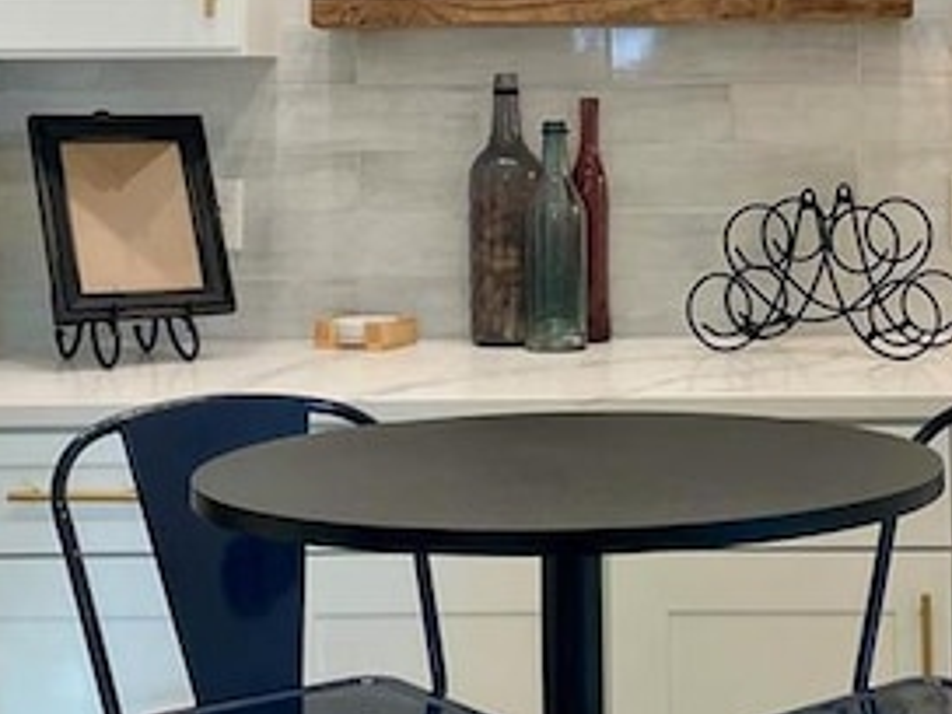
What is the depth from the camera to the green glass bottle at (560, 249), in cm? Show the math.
Edges: (557, 119), (557, 353)
True span across the view ≈ 35.1 cm
Apparent span = 353 − 119 = 234 px
Focal length ≈ 2350 px
Distance from the camera = focal length × true span / apparent span = 2350 × 35.1 / 234 = 352.5 cm
